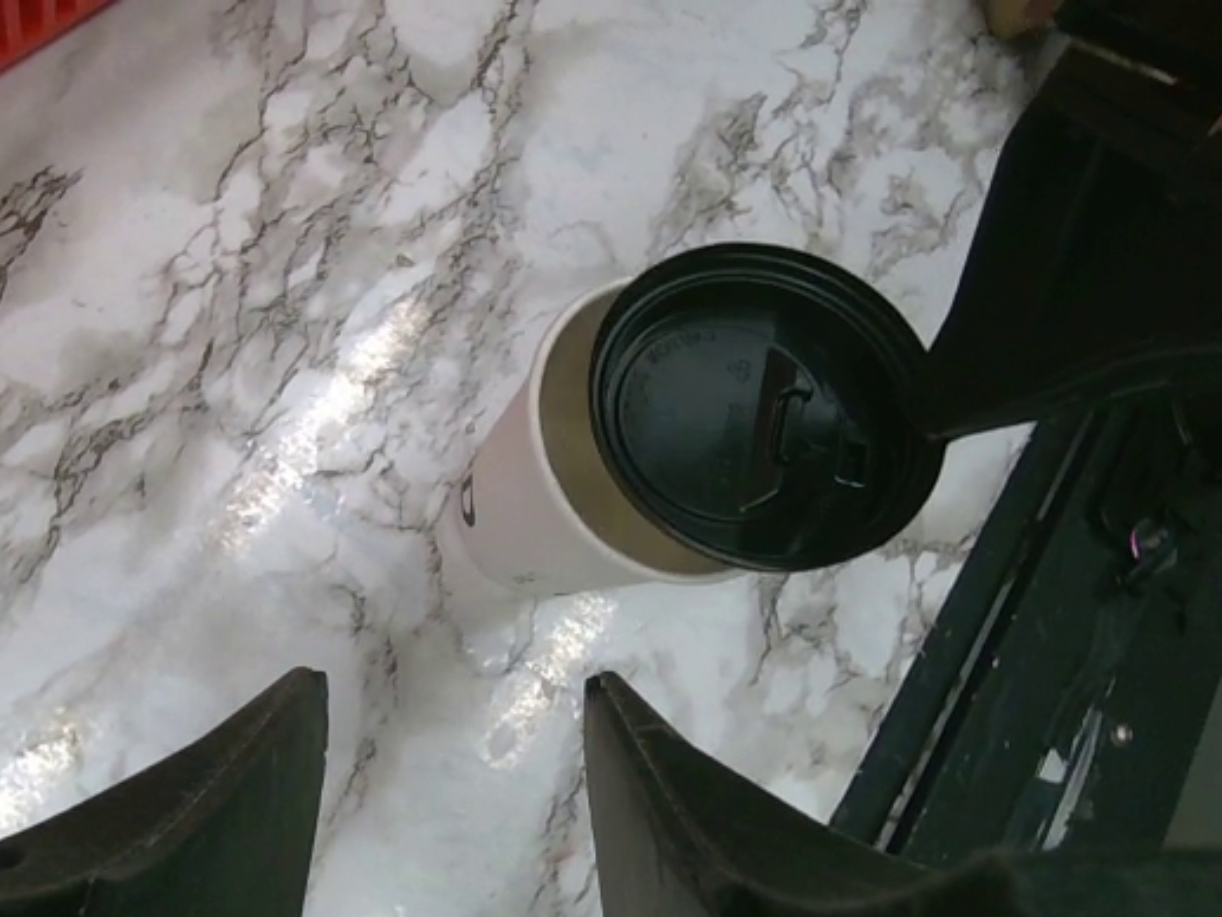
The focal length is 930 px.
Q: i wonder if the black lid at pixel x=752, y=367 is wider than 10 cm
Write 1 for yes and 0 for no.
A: 0
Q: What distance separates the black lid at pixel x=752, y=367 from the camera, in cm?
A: The depth of the black lid at pixel x=752, y=367 is 23.3 cm.
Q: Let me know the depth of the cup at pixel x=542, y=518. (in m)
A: Relative to the camera, the cup at pixel x=542, y=518 sits at a depth of 0.256 m.
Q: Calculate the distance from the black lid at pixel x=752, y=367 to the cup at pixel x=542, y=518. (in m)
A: Measured in 3D, the distance from the black lid at pixel x=752, y=367 to the cup at pixel x=542, y=518 is 0.068 m.
